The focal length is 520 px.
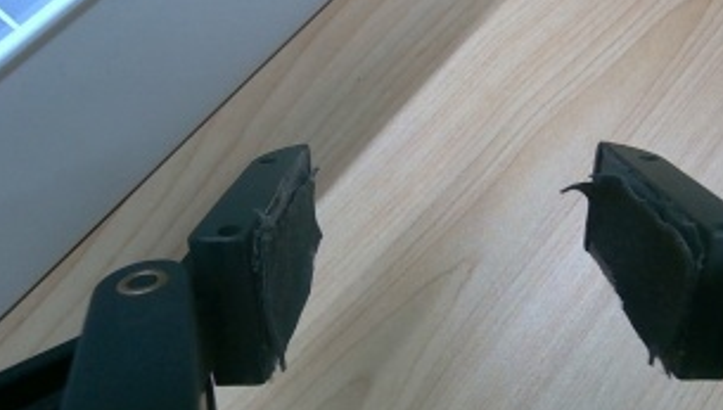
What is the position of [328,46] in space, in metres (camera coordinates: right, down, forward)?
(-0.011, -0.055, 0.179)

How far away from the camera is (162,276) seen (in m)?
0.08

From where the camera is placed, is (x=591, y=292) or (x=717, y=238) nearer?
(x=717, y=238)

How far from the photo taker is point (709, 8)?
181 mm

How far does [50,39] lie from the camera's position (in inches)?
3.74

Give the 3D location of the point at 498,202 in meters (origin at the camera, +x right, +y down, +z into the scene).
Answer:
(0.045, -0.001, 0.166)

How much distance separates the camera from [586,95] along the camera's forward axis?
0.571 feet

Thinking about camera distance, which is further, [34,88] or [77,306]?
[77,306]

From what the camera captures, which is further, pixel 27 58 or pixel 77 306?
pixel 77 306

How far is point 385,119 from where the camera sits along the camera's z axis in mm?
173

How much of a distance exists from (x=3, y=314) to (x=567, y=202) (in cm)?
17.2

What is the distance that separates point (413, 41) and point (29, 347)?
0.15 m

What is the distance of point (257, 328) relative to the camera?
80 mm

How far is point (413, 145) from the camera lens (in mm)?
171

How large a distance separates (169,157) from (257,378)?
106 mm

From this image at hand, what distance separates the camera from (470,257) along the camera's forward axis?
16.2 cm

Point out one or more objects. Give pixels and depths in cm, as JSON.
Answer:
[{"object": "box wall", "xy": [93, 93], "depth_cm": 11.6}]

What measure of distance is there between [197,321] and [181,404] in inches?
0.69
